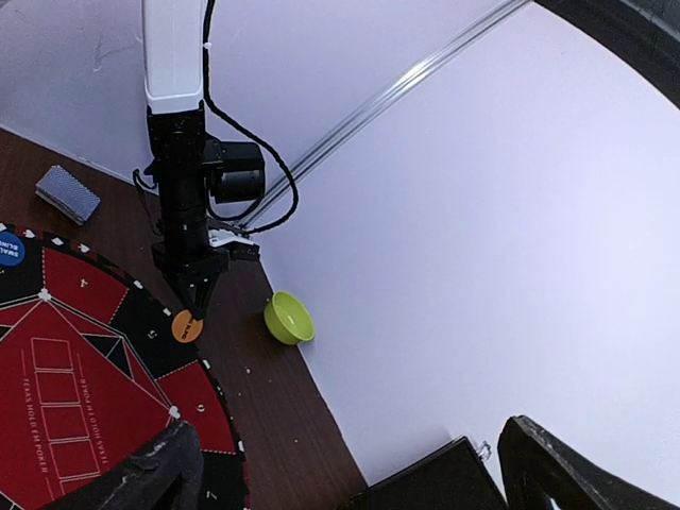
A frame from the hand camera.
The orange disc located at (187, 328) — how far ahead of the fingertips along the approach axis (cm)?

about 30.2 centimetres

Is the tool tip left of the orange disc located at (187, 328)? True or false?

false

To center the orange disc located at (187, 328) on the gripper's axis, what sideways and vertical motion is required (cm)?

left 21.1 centimetres, then down 18.2 centimetres

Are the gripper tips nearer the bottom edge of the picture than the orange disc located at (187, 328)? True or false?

true

